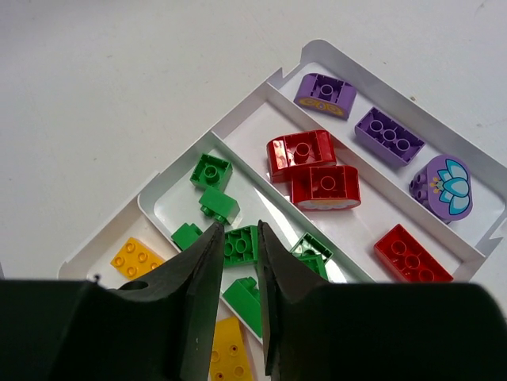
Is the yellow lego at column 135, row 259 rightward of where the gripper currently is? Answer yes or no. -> No
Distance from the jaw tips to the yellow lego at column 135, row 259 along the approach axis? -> About 5.7 cm
